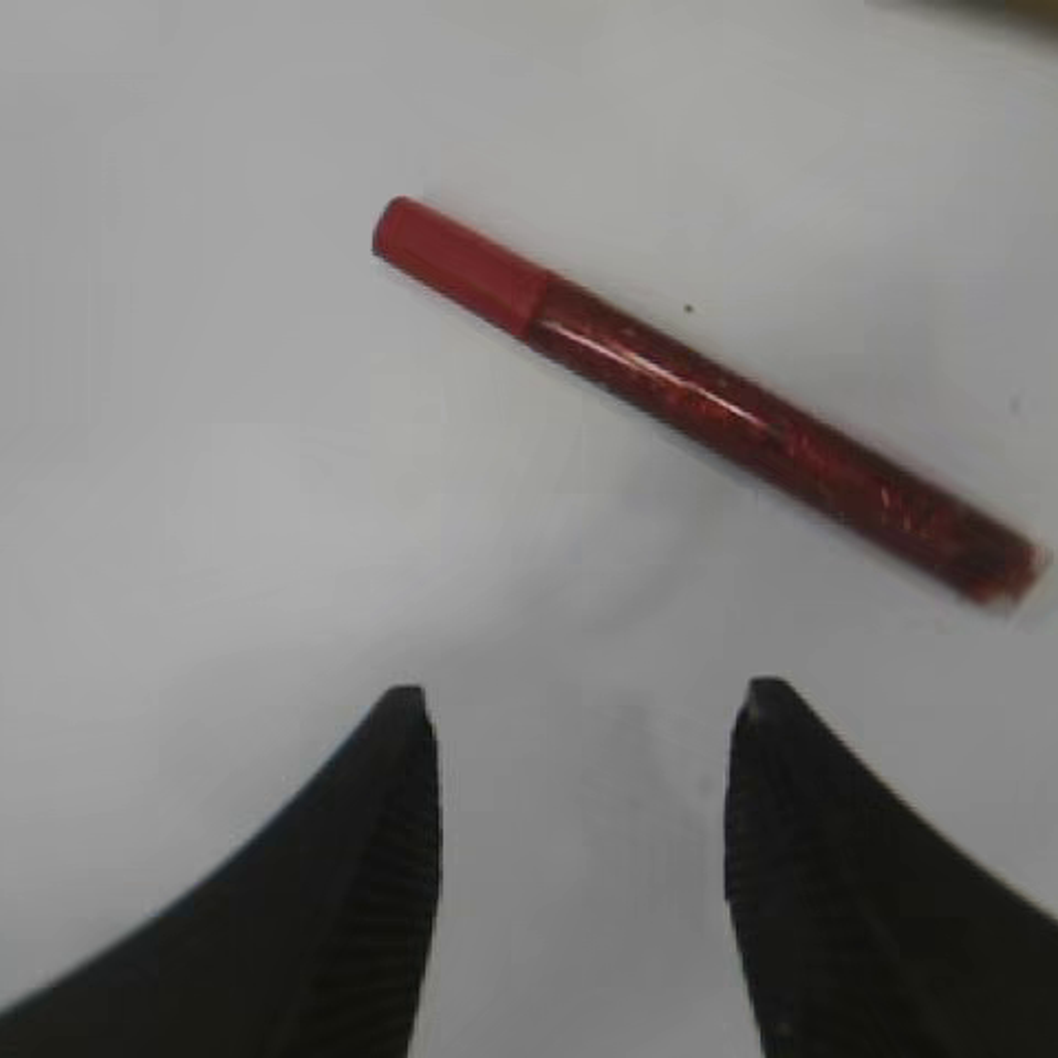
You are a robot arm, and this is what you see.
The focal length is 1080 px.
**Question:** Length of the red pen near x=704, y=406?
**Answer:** 0.134 m.

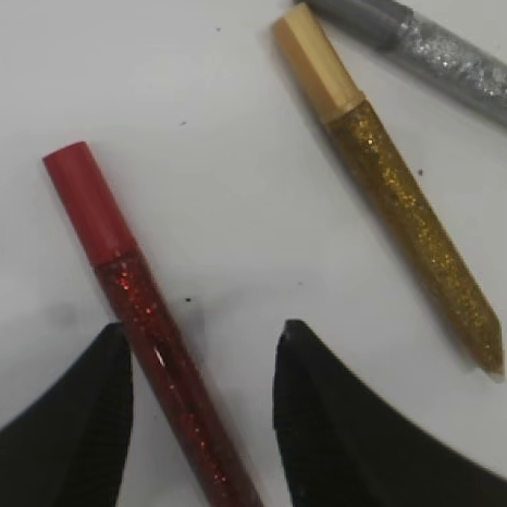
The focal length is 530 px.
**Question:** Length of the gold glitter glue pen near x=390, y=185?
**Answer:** 0.130 m.

